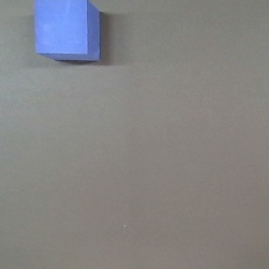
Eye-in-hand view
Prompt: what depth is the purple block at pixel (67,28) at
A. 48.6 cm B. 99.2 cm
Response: A

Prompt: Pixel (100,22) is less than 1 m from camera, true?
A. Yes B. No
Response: A

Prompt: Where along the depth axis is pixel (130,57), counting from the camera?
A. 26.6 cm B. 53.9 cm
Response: B

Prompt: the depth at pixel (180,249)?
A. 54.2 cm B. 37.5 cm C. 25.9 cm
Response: A

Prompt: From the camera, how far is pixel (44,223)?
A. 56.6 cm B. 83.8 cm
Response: A

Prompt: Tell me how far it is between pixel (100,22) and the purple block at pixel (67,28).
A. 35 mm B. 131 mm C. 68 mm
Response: C

